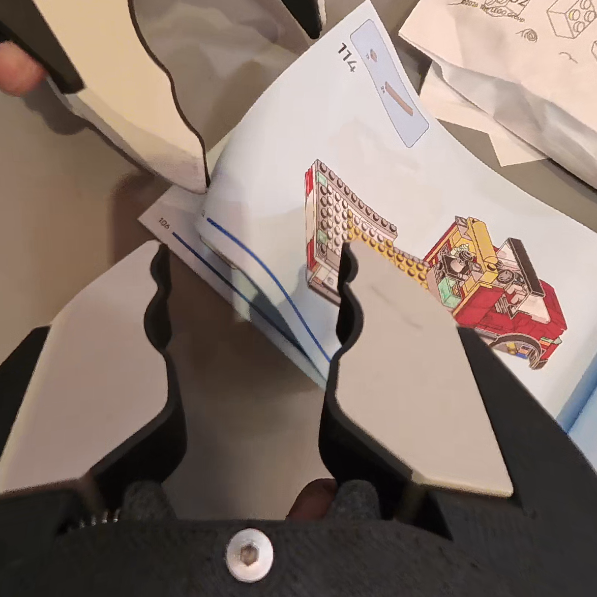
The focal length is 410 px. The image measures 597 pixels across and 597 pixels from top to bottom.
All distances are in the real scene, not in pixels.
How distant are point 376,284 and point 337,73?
0.108 meters

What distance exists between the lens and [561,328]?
0.187 m

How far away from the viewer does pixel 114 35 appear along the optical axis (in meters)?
0.101

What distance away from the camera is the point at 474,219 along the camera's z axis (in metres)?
0.192

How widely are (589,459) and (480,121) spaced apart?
0.150 meters

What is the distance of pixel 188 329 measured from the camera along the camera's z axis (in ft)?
0.537

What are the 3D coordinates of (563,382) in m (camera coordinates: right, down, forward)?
(0.107, 0.033, 0.184)

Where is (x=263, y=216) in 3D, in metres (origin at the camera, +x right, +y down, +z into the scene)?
(-0.014, -0.031, 0.147)

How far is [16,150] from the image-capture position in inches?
6.18

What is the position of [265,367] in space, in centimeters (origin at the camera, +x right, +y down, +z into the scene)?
(-1.5, 2.7, 16.8)

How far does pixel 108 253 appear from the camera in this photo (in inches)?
6.31

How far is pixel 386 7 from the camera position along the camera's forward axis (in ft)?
0.661

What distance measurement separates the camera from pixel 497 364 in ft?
0.285

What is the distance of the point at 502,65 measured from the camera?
174 millimetres
